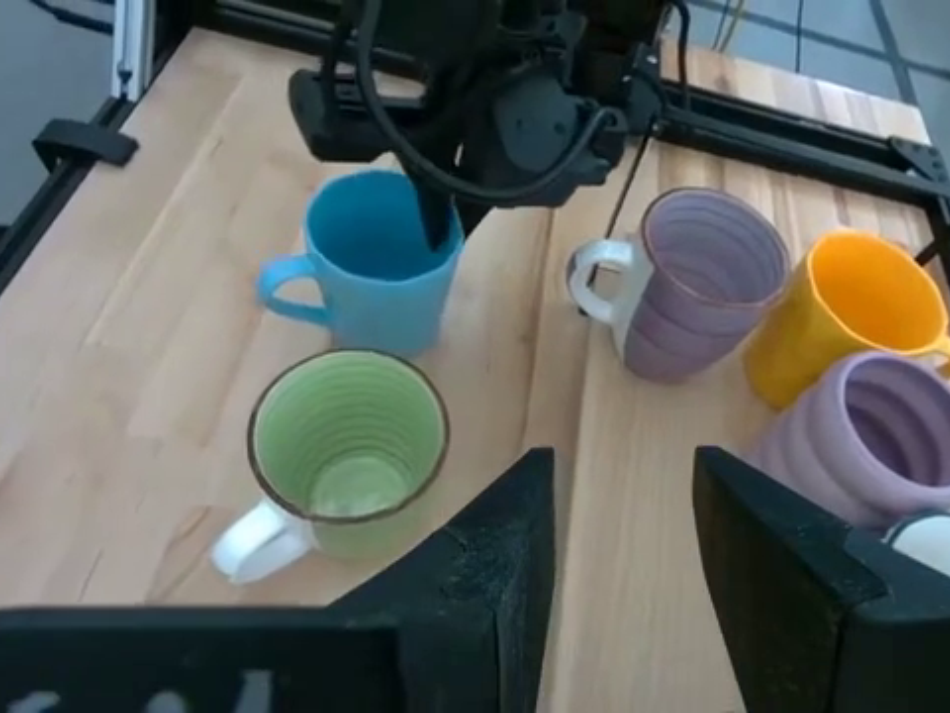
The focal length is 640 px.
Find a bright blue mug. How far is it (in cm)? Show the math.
Pixel: (367, 288)
Endpoints: (305, 225), (443, 301)
Size in the image = sqrt((443 - 305)^2 + (301 - 225)^2) = 158 px
True size ≈ 8.8 cm
Depth = focal length * true size / size in the image = 640 * 8.8 / 158 = 35.6 cm
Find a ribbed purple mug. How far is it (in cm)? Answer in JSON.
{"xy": [873, 422], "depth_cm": 35.7}
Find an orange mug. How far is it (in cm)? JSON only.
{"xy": [863, 304], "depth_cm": 39.7}
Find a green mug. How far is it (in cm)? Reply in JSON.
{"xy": [349, 416], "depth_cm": 34.4}
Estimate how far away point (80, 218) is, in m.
0.434
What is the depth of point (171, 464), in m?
0.364
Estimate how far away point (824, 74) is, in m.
2.385
